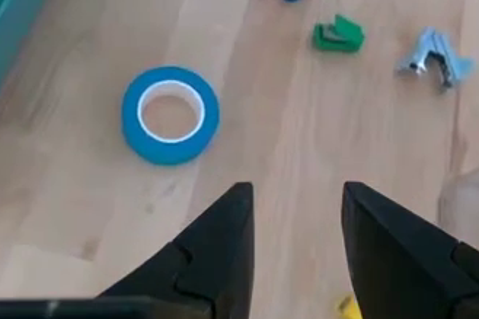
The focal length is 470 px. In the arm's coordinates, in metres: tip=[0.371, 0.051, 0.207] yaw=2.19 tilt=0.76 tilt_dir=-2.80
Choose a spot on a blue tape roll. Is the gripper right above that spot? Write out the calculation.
Blue tape roll: at (166, 80)
Where the gripper would land: (188, 265)
Gap right in the picture ≈ -0.023 m
Gap up in the picture ≈ 0.113 m
Picture right, in the arm's axes = (cos(yaw), sin(yaw)) = (cos(2.19), sin(2.19)) = (-0.580, 0.814)
Picture up, in the arm's axes = (-sin(yaw), cos(yaw)) = (-0.814, -0.580)
Move = gap right × picture right + gap up × picture up = -0.023 × (-0.580, 0.814) + 0.113 × (-0.814, -0.580) = (-0.079, -0.084) m
Target = tip + move = (0.371, 0.051) + (-0.079, -0.084) = (0.292, -0.033) m
Distance to move = √((-0.079)² + (-0.084)²) = 0.115 m
Lined up (within 0.02 m)? 0.115 ≥ 0.02, so no
